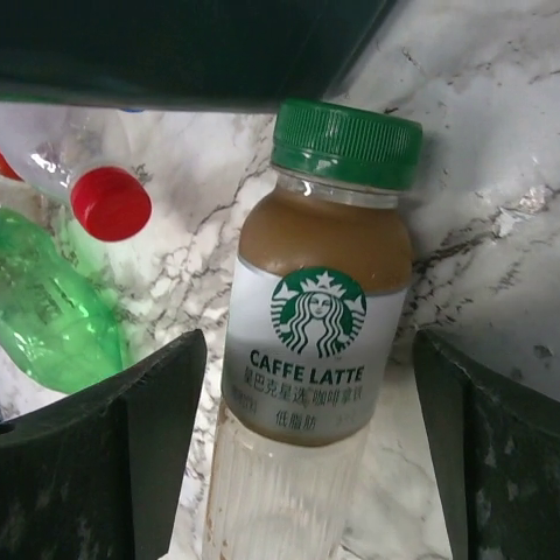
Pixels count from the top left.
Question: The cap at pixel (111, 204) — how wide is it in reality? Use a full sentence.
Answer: The span of the cap at pixel (111, 204) from edge to edge is 3.0 cm.

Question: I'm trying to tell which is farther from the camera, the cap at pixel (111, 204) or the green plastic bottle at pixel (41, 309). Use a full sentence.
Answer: Of the cap at pixel (111, 204) and the green plastic bottle at pixel (41, 309), the more distant from the viewpoint is the green plastic bottle.

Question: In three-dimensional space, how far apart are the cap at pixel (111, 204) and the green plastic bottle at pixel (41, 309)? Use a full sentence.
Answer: Taking depth into account, the cap at pixel (111, 204) and the green plastic bottle at pixel (41, 309) are 11.0 cm apart.

